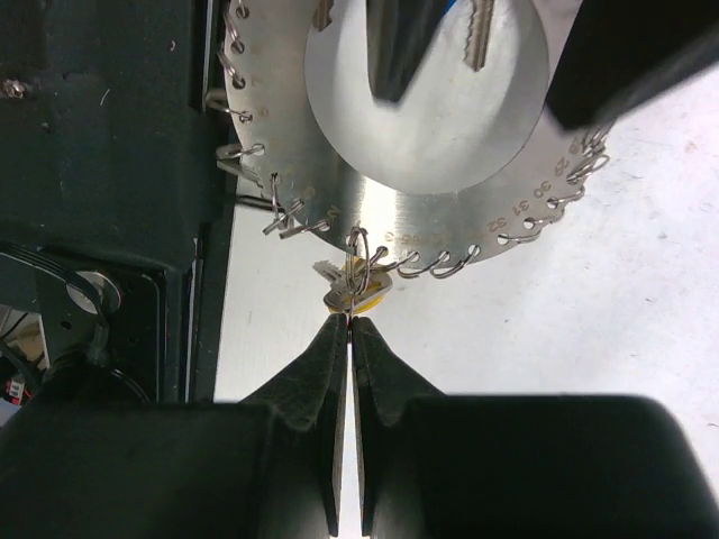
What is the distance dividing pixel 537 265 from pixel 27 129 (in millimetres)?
256

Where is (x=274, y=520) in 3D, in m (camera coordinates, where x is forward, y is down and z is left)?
(0.044, 0.025, 0.008)

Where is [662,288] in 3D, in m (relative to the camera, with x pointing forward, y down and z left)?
(0.229, 0.010, -0.159)

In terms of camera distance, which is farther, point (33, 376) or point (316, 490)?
point (33, 376)

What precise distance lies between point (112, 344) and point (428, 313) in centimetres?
18.6

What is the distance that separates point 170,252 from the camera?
0.781ft

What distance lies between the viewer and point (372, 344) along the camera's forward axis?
4.35 inches

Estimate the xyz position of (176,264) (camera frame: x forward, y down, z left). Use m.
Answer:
(0.242, -0.002, 0.099)

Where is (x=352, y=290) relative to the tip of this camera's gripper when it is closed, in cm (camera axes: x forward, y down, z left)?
(0.6, -1.1, -0.1)

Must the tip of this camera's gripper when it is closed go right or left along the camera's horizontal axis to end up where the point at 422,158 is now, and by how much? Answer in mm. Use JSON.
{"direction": "right", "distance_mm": 32}

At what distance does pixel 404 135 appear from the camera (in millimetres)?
193

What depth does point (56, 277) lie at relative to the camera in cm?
23.9

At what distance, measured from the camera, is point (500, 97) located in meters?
0.186

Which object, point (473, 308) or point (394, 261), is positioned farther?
point (473, 308)

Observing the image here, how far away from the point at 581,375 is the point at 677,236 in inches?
3.83

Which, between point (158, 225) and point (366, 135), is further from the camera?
point (158, 225)

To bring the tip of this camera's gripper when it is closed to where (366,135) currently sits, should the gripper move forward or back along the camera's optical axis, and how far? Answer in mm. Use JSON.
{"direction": "forward", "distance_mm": 40}

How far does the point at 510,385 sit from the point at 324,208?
0.571 feet

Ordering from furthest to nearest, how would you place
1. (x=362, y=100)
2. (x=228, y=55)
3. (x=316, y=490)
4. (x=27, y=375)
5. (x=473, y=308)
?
(x=27, y=375)
(x=473, y=308)
(x=362, y=100)
(x=228, y=55)
(x=316, y=490)

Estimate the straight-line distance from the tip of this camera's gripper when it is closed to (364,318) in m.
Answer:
0.014

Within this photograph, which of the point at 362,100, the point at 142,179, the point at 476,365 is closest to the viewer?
the point at 362,100

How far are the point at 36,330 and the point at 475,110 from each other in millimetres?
289

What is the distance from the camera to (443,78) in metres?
0.184

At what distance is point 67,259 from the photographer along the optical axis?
234 millimetres

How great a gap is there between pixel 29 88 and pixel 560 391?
322 mm

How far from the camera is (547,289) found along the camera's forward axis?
0.767ft

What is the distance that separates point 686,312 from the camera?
0.236 m
